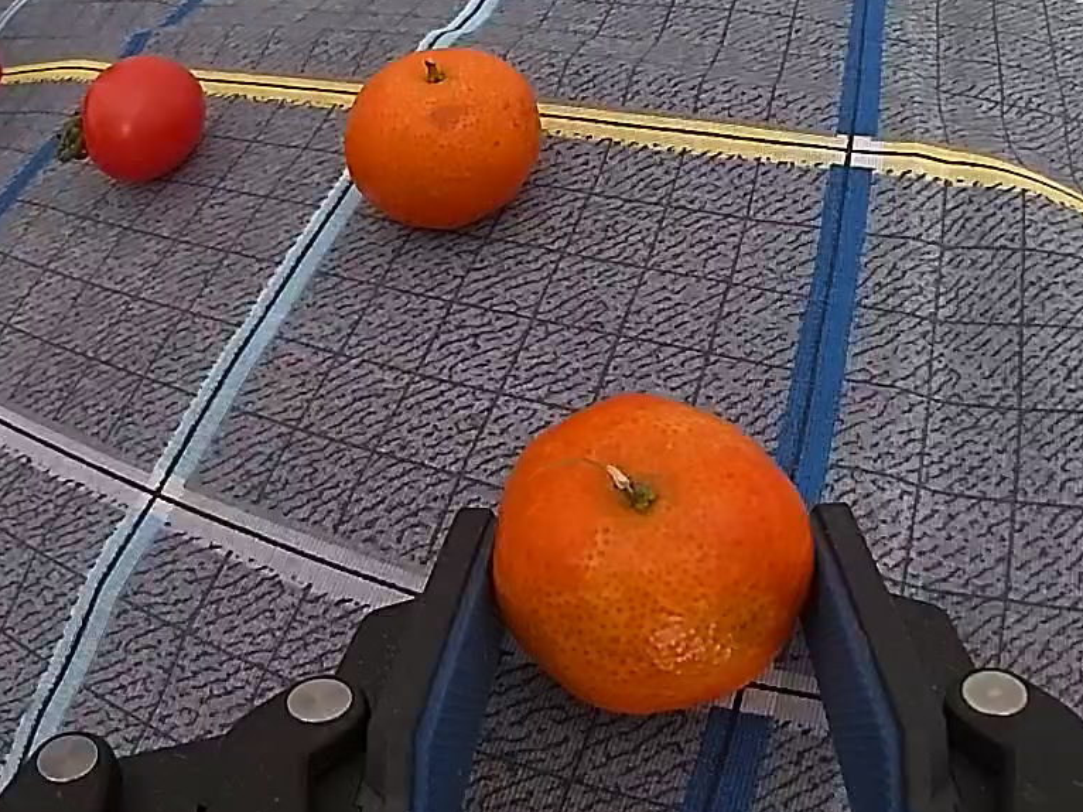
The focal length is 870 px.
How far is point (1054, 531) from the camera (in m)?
0.125
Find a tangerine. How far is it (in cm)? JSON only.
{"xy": [653, 553], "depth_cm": 9.5}
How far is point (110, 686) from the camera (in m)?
0.111
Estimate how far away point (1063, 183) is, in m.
0.177
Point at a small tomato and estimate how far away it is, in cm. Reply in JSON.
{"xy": [140, 118], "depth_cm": 17.2}
